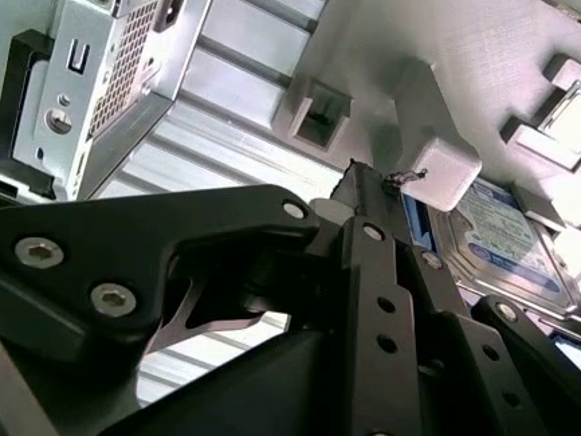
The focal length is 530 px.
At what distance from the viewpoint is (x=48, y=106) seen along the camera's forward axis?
0.20 meters

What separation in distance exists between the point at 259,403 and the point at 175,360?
452 millimetres

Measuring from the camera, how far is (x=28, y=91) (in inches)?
7.67

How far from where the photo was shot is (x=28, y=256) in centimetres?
7.5

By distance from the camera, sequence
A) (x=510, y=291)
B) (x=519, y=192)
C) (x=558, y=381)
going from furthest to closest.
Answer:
1. (x=519, y=192)
2. (x=510, y=291)
3. (x=558, y=381)

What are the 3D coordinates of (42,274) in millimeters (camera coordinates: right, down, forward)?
(-33, 8, 73)

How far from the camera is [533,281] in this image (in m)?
0.27

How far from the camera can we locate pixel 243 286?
10.9 centimetres

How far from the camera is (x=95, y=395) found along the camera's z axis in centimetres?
7.4

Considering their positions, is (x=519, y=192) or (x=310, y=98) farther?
(x=519, y=192)

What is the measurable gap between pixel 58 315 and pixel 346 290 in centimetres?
4.8

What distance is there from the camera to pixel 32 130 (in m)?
0.20

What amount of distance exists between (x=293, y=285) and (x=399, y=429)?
4.8 cm

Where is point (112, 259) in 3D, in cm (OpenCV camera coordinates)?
(-2.6, 0.6, 8.1)

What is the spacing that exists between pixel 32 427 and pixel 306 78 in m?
0.30

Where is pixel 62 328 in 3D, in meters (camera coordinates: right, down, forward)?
(-0.029, 0.014, 0.070)

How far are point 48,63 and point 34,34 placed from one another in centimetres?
1.3

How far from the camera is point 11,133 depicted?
204 mm

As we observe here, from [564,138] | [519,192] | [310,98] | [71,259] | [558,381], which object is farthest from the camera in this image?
[519,192]

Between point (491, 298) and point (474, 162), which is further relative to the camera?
point (474, 162)

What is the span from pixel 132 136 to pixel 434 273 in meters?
0.23

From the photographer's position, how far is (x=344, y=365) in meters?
0.07

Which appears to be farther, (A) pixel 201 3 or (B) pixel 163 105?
(B) pixel 163 105
